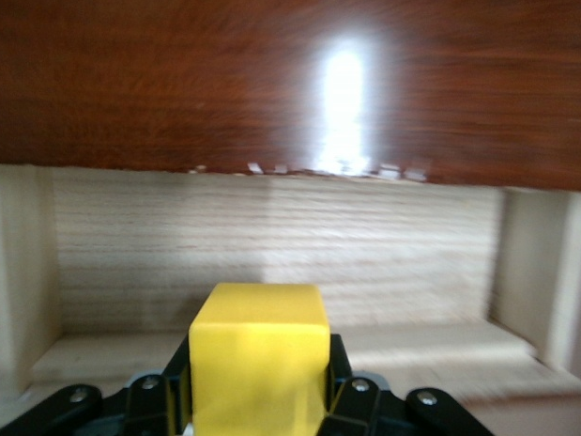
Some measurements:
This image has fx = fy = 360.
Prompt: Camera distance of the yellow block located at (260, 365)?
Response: 12.6 cm

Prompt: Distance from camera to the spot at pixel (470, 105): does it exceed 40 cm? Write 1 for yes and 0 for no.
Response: 0

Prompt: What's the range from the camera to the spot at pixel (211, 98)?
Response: 13.4 cm

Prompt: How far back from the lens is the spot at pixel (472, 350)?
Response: 22.7 cm

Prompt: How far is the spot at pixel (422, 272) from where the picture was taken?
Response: 24.9 cm

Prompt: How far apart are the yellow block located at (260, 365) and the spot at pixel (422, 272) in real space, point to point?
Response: 16.0 cm

